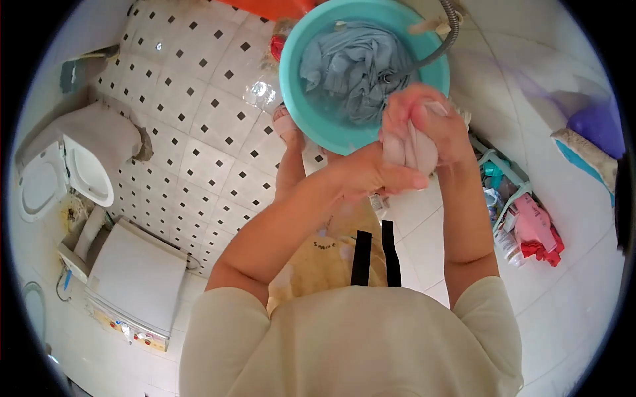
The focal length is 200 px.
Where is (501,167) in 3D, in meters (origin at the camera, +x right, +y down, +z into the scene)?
(0.603, -0.118, 0.466)

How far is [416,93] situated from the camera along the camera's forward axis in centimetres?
15.8

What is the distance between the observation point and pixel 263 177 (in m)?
1.084

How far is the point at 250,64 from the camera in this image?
0.677 meters

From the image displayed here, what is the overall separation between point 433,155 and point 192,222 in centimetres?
147.5

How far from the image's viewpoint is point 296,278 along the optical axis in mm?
382

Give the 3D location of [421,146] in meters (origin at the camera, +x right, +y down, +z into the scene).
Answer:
(0.102, -0.057, 0.182)

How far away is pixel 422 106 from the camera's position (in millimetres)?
154

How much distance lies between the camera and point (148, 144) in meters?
0.817

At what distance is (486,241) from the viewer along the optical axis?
21.8 centimetres

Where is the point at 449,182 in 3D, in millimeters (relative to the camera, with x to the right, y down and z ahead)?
(169, -27, 228)

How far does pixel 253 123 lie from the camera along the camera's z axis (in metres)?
0.865

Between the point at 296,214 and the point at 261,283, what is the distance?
11.7cm

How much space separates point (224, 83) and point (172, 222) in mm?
1071

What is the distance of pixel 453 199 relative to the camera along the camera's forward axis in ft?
0.764

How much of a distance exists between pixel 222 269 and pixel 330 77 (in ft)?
1.482
